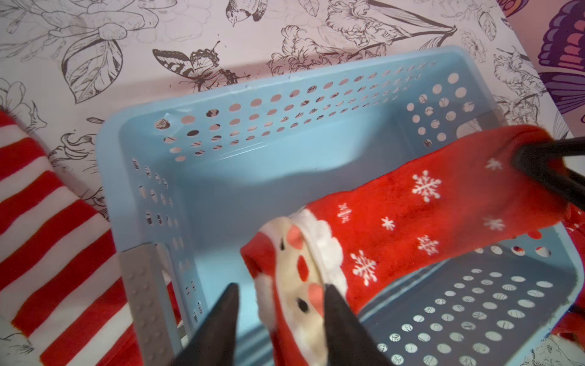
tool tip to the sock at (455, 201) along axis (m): 0.081
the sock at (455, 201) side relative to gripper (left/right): right
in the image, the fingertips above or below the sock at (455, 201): below
